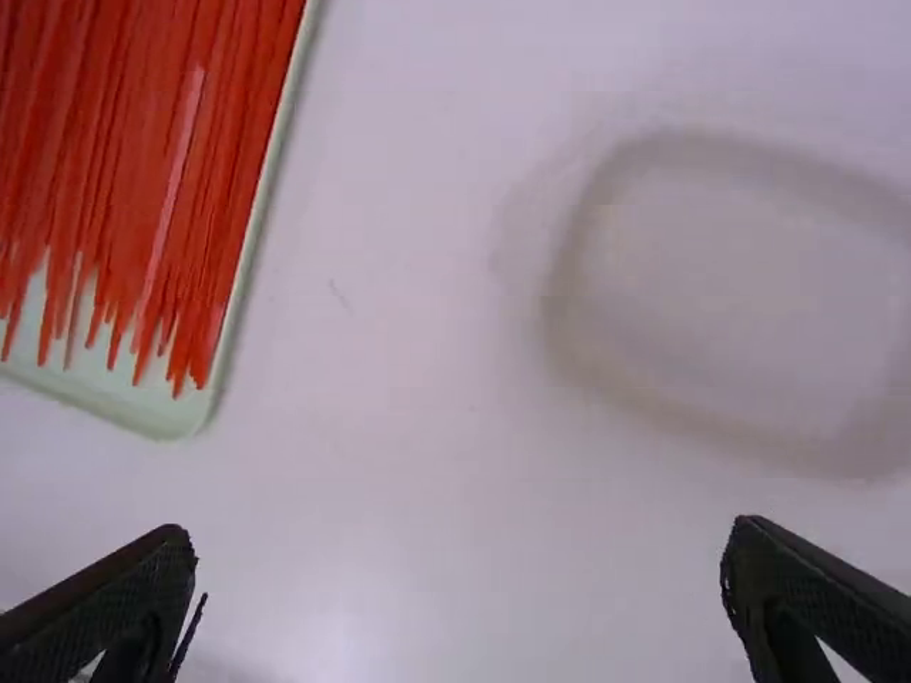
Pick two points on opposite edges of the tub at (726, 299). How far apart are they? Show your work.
True span: about 14.1 cm
Edges: (710, 432), (784, 153)
Span in the image = sqrt((784 - 710)^2 + (432 - 153)^2) = 289 px
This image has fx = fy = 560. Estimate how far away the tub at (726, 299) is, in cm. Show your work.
Depth = focal length * true span / span in the image = 560 * 14.1 / 289 = 27.3 cm
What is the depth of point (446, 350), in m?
0.306
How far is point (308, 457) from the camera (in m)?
0.327
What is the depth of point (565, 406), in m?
0.298
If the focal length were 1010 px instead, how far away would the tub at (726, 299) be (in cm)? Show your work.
Depth = focal length * true span / span in the image = 1010 * 14.1 / 289 = 49.3 cm
